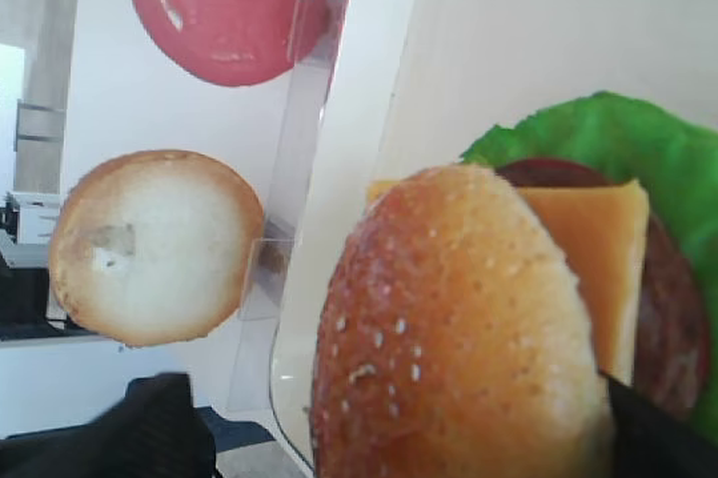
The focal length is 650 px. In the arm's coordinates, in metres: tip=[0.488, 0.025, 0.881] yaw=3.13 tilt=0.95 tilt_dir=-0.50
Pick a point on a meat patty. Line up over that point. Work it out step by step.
Meat patty: pixel (673, 330)
Going straight down, the gripper lands at: (644, 375)
Offset right in the image: about 0.030 m
Offset up in the image: about 0.015 m
Image right, in the arm's axes = (cos(yaw), sin(yaw)) = (cos(3.13), sin(3.13)) = (-1.000, 0.012)
Image up, in the arm's axes = (-sin(yaw), cos(yaw)) = (-0.012, -1.000)
Move = offset right * image right + offset up * image up = 0.030 * (-1.000, 0.012) + 0.015 * (-0.012, -1.000) = (-0.030, -0.015) m
New position = tip + move = (0.488, 0.025) + (-0.030, -0.015) = (0.458, 0.010) m
Distance to move = sqrt((-0.030)^2 + (-0.015)^2) = 0.034 m
Lined up before the move (within 0.02 m)? 0.034 >= 0.02, so no
